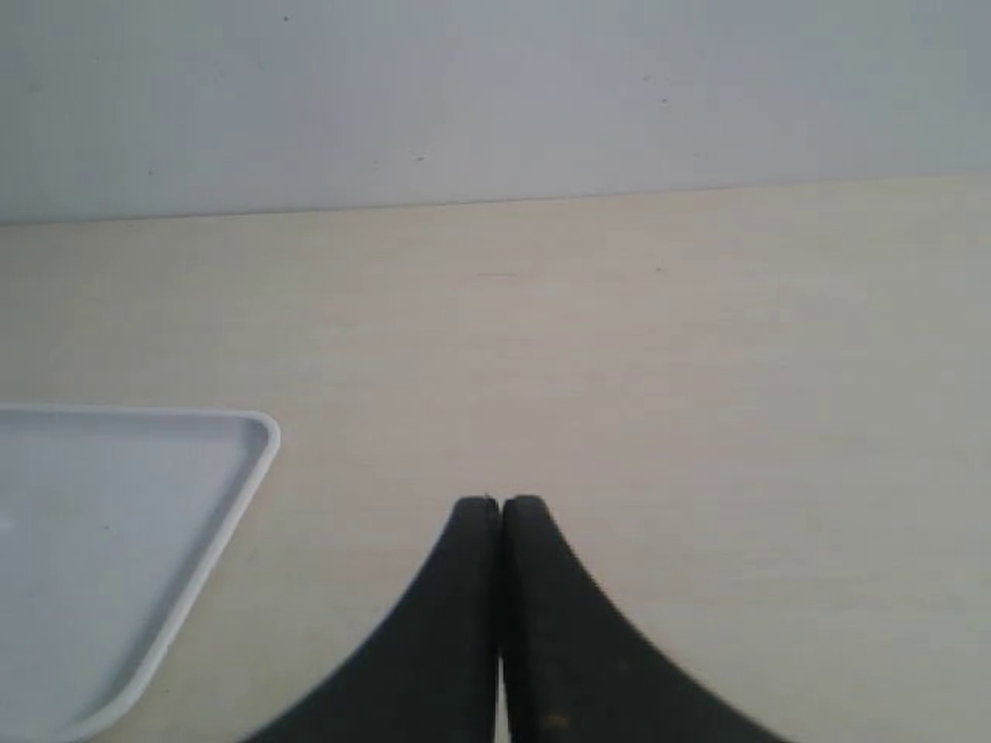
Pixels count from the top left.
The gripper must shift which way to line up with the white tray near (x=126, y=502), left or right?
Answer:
Left, as far as I can tell.
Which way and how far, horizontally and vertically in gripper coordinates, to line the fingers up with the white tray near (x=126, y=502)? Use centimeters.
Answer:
You'd move 18.3cm left and 13.6cm down.
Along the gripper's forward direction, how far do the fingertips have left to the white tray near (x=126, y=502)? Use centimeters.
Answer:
Roughly 23.4cm ahead of the tips.
